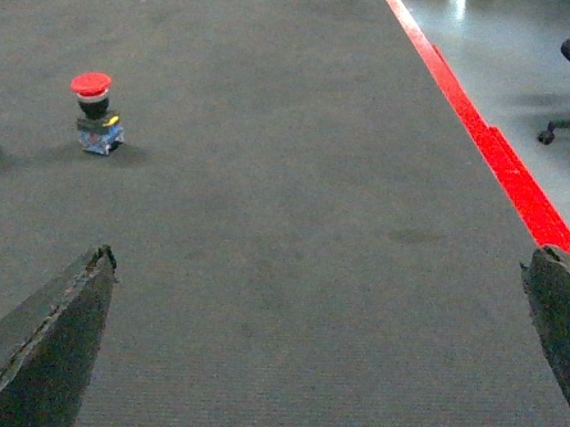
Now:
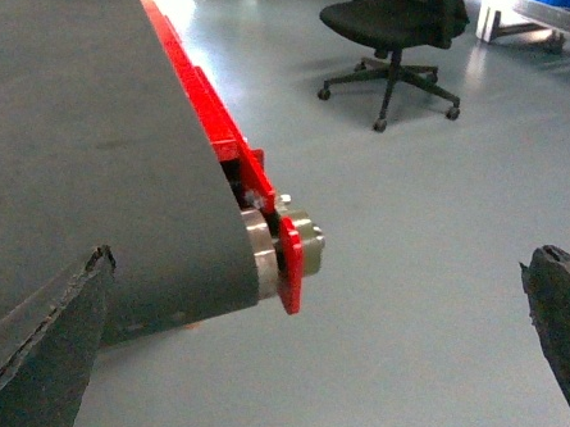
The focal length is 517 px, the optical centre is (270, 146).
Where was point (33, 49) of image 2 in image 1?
[291, 71]
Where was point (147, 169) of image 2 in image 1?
[468, 291]
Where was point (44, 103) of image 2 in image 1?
[314, 150]
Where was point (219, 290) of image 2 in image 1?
out of view
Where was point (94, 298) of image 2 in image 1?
on the gripper
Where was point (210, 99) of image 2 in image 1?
[526, 184]
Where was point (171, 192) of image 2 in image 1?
[512, 345]
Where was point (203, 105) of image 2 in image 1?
[517, 193]
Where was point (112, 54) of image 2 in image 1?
[380, 92]
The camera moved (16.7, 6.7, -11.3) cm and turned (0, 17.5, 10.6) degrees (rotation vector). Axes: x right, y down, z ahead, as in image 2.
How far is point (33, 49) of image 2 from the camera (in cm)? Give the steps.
Same point in image 1: (291, 71)
Lens distortion: small
Corrected for the turn = (291, 71) rotated by (0, -17.5, -10.6) degrees = (116, 80)
Shift in x = 116 - 33 = 83 px
Pixels from centre = 116 - 270 = -154 px
Depth = (focal length × move right - pixels from centre × move ahead) / shift = (517 × 16.7 - (-154) × (-11.3)) / 83 = (8633.9 - 1740.2) / 83 = 6893.7 / 83 = 83.1 cm
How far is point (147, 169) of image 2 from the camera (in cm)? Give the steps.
Same point in image 1: (468, 291)
Lens distortion: small
Corrected for the turn = (468, 291) rotated by (0, -17.5, -10.6) degrees = (323, 259)
Shift in x = 323 - 147 = 176 px
Pixels from centre = 323 - 270 = 53 px
Depth = (focal length × move right - pixels from centre × move ahead) / shift = (517 × 16.7 - 53 × (-11.3)) / 176 = (8633.9 - (-598.9)) / 176 = 9232.8 / 176 = 52.5 cm
